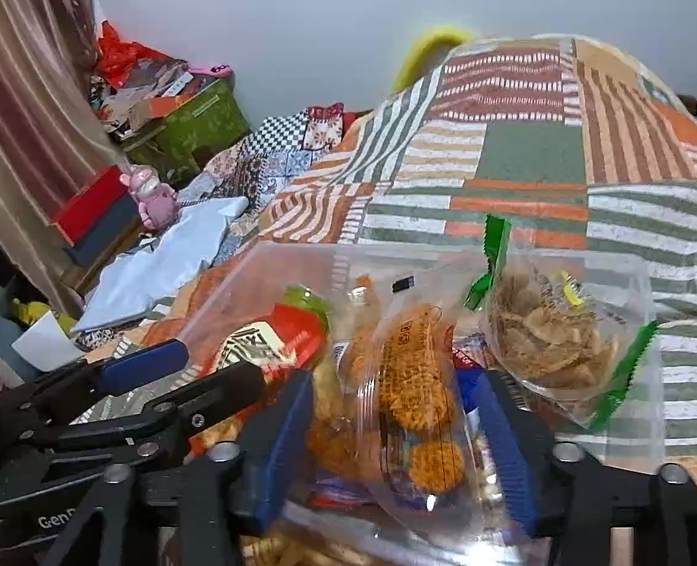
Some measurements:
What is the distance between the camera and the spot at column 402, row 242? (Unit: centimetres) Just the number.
32.0
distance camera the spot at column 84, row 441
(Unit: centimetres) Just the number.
8.7
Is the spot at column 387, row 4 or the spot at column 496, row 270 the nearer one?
spot at column 496, row 270
